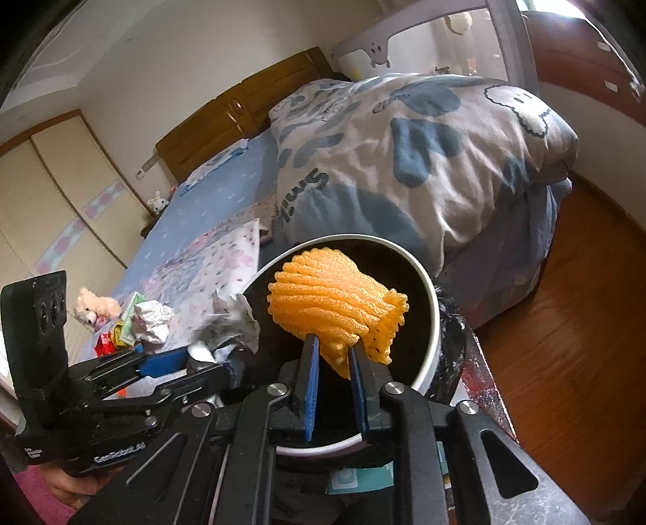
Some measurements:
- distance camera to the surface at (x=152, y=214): 224 centimeters
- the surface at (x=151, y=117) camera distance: 158 centimeters
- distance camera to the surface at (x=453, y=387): 15 centimeters
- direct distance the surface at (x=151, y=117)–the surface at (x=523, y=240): 286 centimeters
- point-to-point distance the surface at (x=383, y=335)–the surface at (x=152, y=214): 302 centimeters
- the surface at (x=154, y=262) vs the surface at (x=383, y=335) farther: The surface at (x=154, y=262)
